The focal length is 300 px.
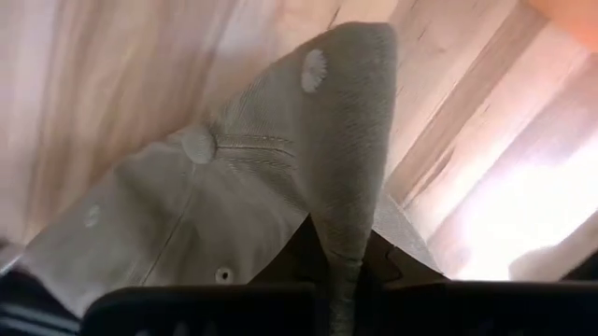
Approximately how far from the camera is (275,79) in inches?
4.62

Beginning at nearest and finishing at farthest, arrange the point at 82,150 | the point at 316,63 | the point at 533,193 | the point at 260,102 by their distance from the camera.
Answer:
the point at 316,63
the point at 260,102
the point at 82,150
the point at 533,193

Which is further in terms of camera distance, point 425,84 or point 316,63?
point 425,84

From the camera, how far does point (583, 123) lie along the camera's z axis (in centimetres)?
15.4

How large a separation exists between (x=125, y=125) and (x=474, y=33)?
16.7cm

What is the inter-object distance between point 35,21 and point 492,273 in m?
0.280

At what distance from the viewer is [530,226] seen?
0.599ft

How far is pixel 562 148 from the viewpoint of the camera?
0.160 m

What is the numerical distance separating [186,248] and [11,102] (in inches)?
4.13

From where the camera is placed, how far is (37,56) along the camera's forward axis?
0.430 ft

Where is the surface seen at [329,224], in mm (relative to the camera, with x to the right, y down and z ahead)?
(7, 16, 89)

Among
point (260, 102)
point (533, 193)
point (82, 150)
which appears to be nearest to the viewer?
point (260, 102)

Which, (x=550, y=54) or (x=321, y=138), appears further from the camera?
(x=550, y=54)

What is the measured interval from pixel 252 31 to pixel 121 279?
13.3 cm

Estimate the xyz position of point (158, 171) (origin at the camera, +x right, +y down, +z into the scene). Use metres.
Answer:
(-0.071, 0.001, 0.149)

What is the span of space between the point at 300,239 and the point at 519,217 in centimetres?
16.5

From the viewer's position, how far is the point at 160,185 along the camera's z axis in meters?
0.151

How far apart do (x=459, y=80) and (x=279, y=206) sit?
103mm

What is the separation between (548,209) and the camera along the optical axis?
178 millimetres

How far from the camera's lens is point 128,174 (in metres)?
0.148

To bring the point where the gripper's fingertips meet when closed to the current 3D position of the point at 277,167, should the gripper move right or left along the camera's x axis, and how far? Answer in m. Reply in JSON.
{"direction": "left", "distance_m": 0.022}

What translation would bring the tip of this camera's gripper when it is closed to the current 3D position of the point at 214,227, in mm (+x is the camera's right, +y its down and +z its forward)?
(-55, 11, 44)

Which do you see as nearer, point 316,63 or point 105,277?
point 316,63

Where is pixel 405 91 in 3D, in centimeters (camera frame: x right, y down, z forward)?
(4.9, -3.6, 14.4)

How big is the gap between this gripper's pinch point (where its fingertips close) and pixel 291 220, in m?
0.035

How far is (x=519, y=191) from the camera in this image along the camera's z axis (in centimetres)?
17.2

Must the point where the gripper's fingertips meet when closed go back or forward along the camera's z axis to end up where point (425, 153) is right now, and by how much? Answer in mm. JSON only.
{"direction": "forward", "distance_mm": 50}
